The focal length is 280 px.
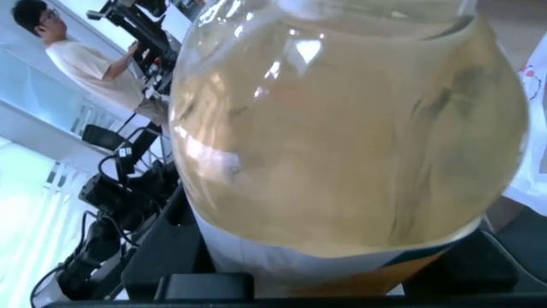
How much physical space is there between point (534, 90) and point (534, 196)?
14.8 centimetres

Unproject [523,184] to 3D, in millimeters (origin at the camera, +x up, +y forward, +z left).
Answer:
(-39, 344, -314)

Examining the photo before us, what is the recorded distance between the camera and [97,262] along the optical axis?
1.691ft

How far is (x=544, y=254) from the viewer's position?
33.59 inches

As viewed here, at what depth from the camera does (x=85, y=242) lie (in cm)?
50.9

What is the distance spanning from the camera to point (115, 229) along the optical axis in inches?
20.10

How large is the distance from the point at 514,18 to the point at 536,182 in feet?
1.41

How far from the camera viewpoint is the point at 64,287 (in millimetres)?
501

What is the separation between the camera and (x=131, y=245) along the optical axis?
52.2 cm

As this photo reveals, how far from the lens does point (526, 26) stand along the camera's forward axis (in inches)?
21.23

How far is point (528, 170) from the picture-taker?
33.7cm

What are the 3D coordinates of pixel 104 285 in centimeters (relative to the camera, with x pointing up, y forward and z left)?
(-25.3, 52.5, 32.0)

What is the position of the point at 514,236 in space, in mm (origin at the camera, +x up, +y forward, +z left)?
(-280, 921, -811)

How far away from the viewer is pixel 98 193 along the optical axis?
1.595 ft
